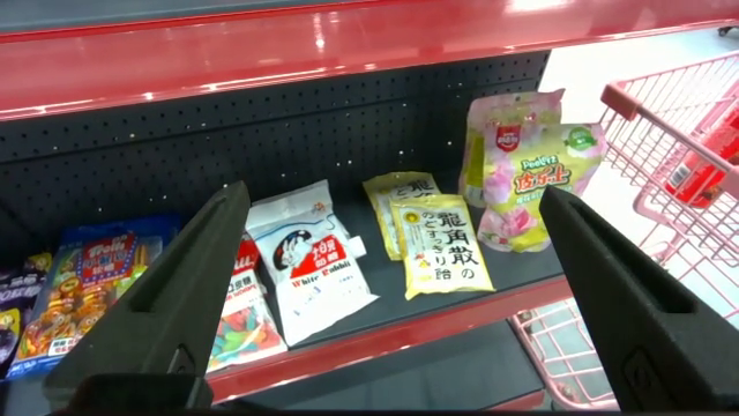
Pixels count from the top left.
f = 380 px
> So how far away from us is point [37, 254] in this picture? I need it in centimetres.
58.6
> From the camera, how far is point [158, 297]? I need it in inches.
3.3
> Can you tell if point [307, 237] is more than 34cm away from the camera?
Yes.
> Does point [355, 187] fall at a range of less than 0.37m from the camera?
No.
